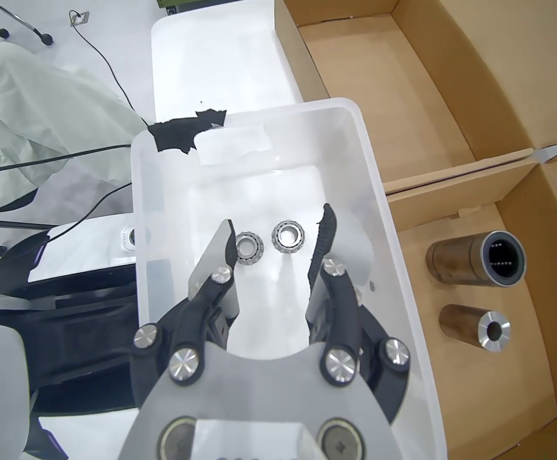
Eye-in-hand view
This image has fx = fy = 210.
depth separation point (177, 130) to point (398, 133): 9.5 centimeters.
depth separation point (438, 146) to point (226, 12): 6.4 centimeters.
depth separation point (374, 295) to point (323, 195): 7.5 centimeters.
